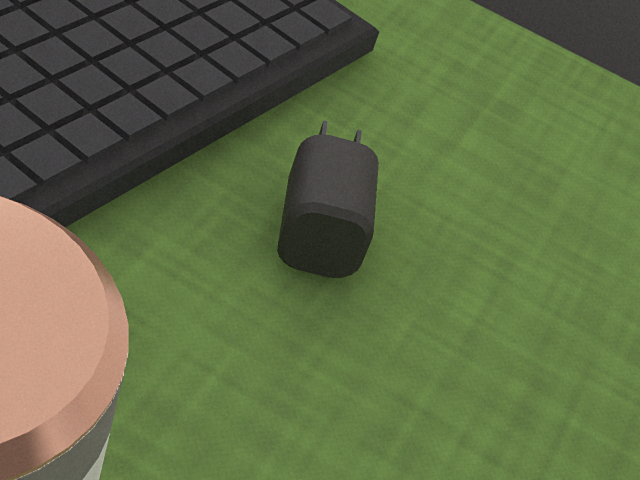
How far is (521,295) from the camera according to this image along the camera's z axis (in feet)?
1.350

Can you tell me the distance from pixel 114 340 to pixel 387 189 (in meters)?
0.247

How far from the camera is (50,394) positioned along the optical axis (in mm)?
184

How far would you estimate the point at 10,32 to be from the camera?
16.23 inches

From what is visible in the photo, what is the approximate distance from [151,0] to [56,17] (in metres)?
0.041

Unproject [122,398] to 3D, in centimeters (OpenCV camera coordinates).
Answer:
(-5.8, 4.6, 33.6)

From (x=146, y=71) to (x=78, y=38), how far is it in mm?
28

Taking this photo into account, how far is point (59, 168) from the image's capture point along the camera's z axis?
14.60 inches

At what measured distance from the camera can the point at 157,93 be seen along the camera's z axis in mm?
410

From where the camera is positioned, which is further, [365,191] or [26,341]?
[365,191]

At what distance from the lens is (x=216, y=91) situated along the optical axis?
1.383ft

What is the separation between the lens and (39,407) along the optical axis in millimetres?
181

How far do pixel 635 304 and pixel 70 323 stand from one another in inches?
10.99

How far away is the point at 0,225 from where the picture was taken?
206 millimetres

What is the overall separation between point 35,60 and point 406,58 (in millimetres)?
166

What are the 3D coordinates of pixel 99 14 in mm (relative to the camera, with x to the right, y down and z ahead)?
(-84, -85, 436)

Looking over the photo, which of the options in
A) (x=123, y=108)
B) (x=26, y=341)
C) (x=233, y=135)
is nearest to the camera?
(x=26, y=341)

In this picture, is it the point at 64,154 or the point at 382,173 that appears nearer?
the point at 64,154

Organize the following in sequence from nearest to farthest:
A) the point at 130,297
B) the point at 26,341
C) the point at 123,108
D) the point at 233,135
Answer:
1. the point at 26,341
2. the point at 130,297
3. the point at 123,108
4. the point at 233,135

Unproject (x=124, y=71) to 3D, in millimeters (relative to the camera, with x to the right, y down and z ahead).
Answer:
(-70, -61, 414)

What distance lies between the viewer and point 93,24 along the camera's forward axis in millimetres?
428

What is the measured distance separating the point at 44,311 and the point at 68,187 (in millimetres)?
181

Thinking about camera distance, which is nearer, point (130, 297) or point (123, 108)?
point (130, 297)
